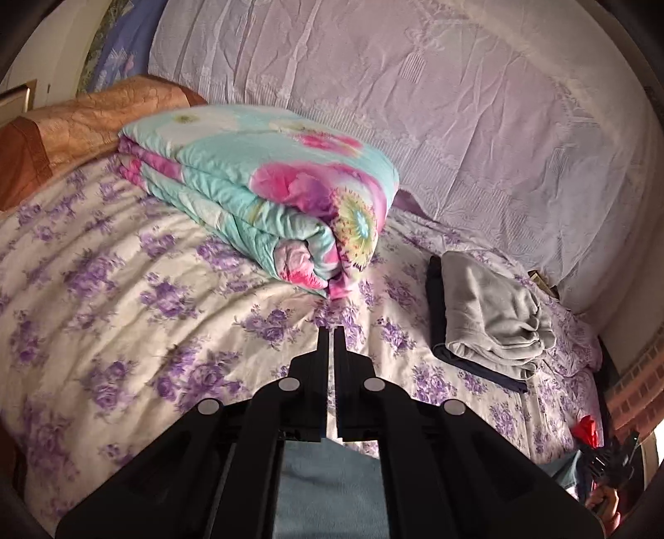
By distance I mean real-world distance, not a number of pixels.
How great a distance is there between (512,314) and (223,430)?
447mm

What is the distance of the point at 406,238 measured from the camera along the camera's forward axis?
21.70 inches

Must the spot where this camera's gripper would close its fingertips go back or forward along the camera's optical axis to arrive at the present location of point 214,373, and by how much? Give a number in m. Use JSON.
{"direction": "forward", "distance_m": 0.049}

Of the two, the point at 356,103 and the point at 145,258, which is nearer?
the point at 145,258

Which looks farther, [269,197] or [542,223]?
[542,223]

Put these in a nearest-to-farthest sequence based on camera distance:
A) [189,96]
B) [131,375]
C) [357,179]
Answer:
[131,375], [357,179], [189,96]

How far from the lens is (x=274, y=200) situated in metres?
0.267

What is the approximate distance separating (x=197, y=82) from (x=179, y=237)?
23.77 inches

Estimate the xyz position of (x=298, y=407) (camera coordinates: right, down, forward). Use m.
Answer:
(-0.010, 0.042, 0.072)

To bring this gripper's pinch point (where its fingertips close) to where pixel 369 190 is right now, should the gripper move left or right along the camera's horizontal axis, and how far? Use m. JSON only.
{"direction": "right", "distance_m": 0.057}

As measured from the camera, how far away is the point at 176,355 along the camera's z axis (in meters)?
0.174

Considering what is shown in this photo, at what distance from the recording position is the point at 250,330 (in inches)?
8.90

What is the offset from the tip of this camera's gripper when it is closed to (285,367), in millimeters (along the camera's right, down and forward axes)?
(-38, 48, 78)

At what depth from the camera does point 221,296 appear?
238mm

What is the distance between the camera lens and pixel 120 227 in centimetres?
21.8

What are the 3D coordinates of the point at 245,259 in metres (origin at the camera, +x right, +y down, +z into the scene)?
(-0.098, -0.015, 0.287)

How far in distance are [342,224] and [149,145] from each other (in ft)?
0.992

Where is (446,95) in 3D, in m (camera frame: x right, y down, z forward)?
(0.275, -0.417, 0.448)

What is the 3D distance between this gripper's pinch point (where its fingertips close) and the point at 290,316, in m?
0.133

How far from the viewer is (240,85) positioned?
0.526 meters

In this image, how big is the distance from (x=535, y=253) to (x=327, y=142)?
60.9 centimetres

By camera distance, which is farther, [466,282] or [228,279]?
[466,282]

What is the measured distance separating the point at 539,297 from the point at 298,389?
0.751 metres

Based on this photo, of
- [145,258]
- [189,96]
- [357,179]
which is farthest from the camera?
[189,96]

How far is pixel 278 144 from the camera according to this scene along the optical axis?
326 mm

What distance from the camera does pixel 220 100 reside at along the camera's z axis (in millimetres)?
558

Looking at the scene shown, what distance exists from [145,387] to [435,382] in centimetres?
31.9
